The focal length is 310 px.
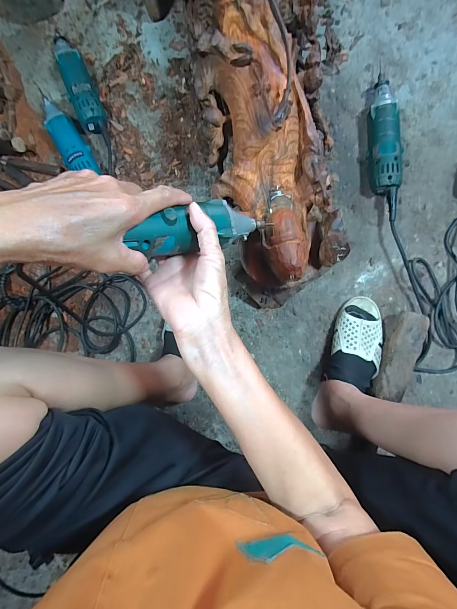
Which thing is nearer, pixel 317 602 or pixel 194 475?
pixel 317 602

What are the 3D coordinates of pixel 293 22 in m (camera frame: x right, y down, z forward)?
(0.110, -0.475, 0.515)

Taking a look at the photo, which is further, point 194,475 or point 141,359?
point 141,359

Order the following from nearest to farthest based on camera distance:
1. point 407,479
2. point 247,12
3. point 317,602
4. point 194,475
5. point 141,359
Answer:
point 317,602
point 407,479
point 194,475
point 247,12
point 141,359

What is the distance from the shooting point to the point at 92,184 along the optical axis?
23.4 cm

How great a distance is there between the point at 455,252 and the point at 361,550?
547mm

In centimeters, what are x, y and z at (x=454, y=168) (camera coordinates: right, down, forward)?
(42.0, -25.2, 56.8)

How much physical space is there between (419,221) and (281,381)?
0.401 metres

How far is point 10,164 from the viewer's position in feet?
2.070

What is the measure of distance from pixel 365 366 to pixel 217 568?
1.341 feet

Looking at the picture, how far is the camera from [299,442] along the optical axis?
292 mm

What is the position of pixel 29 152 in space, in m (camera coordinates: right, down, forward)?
(-0.419, -0.319, 0.642)

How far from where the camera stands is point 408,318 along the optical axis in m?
0.521

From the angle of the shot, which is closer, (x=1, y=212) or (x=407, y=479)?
(x=1, y=212)

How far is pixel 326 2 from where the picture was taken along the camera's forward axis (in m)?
0.597

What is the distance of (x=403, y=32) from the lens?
0.581 metres

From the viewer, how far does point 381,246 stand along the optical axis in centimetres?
58.7

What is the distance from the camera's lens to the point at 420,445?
0.320m

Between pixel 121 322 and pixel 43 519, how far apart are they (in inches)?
15.99

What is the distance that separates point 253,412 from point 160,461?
0.460ft

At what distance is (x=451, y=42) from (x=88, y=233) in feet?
2.501

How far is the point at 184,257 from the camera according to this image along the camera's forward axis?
0.334 m

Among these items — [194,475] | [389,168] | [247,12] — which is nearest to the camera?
[194,475]
